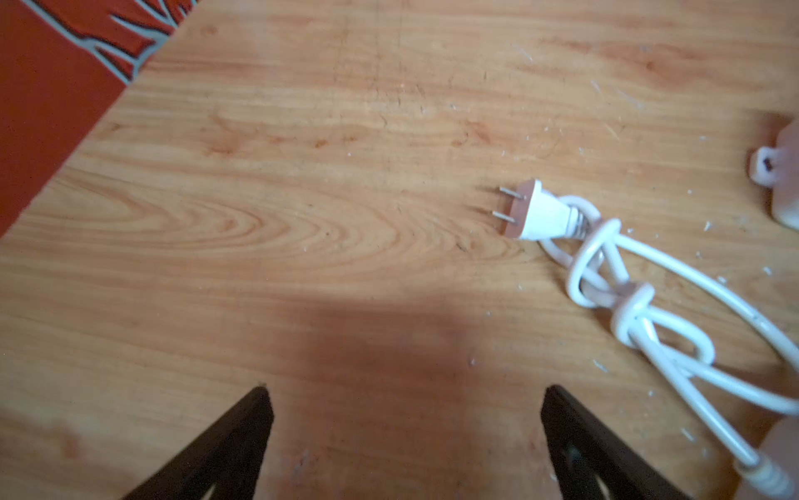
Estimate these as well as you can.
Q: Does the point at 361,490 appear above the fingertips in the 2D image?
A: no
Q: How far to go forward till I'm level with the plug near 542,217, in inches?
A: 2.9 inches
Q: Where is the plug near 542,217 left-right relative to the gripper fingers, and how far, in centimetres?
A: 7.3 centimetres right
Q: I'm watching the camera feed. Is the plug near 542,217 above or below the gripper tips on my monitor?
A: above
